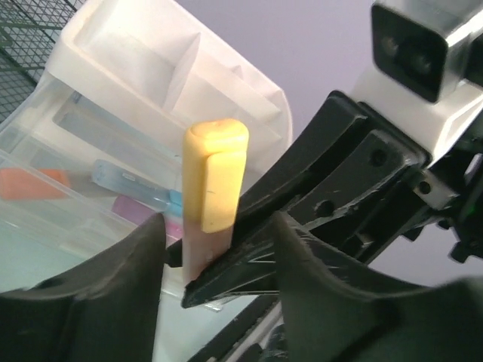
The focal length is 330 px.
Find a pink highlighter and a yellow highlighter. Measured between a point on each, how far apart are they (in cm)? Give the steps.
Pink highlighter: at (133, 211), depth ≈ 27.7 cm
Yellow highlighter: at (216, 139), depth ≈ 10.9 cm
Difference in the image plane ≈ 8.4 cm
Depth difference = 27.7 − 10.9 = 16.8 cm
Total distance = √(difference in the image plane² + depth difference²) = √(8.4² + 16.8²) = 18.8 cm
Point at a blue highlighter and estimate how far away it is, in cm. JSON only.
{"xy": [112, 177], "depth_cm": 26.5}
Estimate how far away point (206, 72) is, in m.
0.33
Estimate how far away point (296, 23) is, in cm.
60.3
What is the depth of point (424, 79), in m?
0.14
